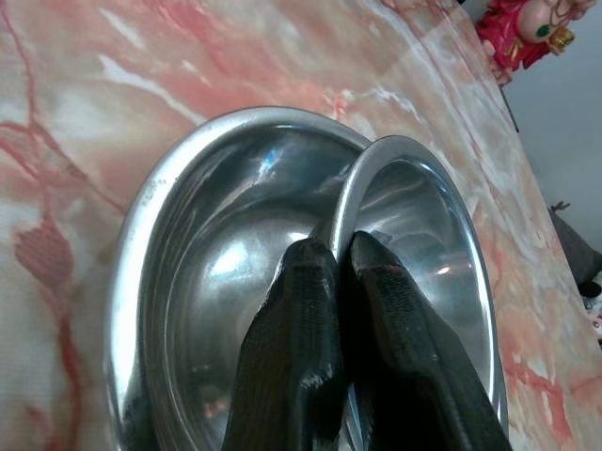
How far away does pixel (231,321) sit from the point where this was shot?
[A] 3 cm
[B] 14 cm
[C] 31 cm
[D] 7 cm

B

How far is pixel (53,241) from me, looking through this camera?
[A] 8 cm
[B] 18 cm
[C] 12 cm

C

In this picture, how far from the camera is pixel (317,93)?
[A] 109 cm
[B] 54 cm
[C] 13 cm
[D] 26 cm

D

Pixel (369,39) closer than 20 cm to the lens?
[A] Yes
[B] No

B

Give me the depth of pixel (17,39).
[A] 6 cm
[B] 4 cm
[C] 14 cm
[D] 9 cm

C

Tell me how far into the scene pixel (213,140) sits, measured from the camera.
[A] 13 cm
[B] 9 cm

A

